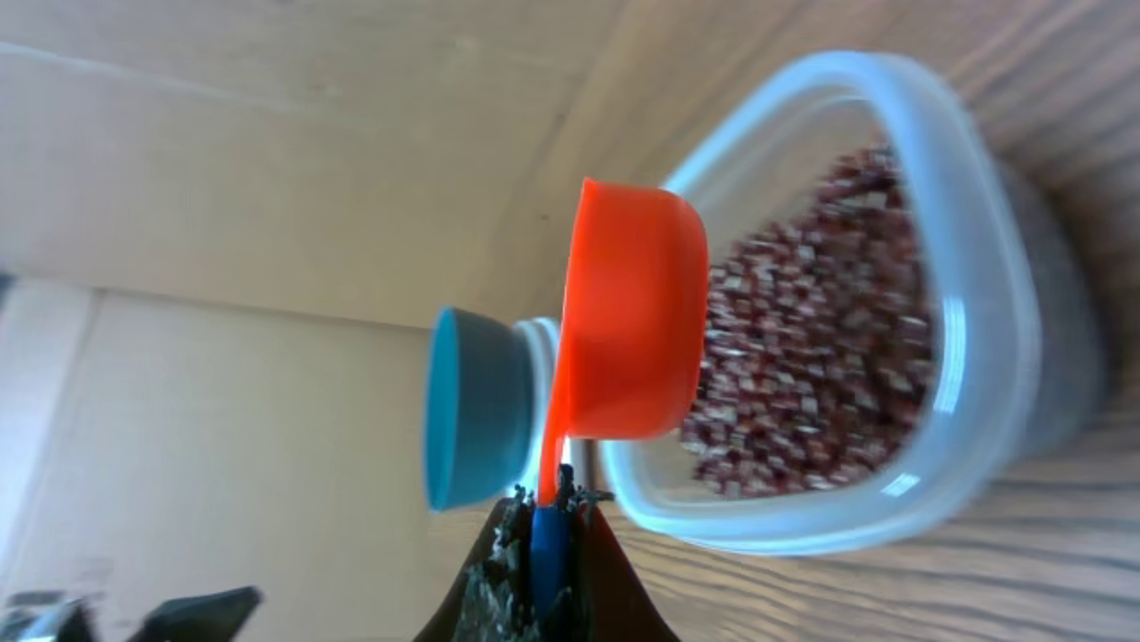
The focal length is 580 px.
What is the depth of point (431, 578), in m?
1.004
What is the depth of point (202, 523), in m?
1.031
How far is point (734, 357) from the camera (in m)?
0.206
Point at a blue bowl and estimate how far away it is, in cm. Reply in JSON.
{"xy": [481, 395], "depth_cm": 40.9}
